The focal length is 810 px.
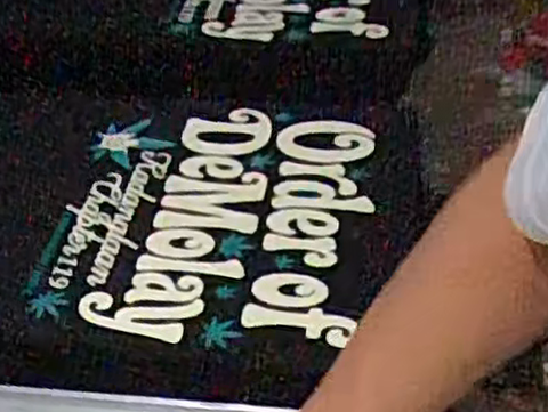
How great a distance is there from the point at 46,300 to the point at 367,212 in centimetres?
32.8

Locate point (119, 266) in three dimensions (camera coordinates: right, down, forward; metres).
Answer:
(-0.148, 0.058, 0.769)

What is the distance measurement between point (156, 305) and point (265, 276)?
103 millimetres

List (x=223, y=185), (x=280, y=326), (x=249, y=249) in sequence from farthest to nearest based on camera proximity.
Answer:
(x=223, y=185) > (x=249, y=249) > (x=280, y=326)

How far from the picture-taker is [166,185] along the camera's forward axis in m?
0.871

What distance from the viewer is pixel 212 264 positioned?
0.769 metres

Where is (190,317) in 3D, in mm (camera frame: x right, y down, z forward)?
(-74, 99, 715)

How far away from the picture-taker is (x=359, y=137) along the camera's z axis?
919 mm

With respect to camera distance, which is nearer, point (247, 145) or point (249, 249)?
point (249, 249)

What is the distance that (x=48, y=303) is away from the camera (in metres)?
0.728

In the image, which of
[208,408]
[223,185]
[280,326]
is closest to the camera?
[208,408]

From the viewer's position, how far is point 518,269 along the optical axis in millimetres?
428

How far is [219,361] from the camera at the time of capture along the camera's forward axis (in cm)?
69.9

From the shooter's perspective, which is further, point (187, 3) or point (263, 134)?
point (187, 3)

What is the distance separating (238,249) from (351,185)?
0.151 metres

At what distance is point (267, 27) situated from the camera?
3.876ft

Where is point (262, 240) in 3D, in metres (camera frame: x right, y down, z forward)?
(-0.012, 0.034, 0.798)

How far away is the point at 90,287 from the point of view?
74.5 centimetres

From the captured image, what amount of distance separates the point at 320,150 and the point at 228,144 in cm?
10.3

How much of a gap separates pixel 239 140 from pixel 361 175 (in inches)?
5.81

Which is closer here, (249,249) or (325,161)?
(249,249)

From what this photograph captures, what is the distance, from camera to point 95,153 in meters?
0.936

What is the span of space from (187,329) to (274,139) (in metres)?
0.297
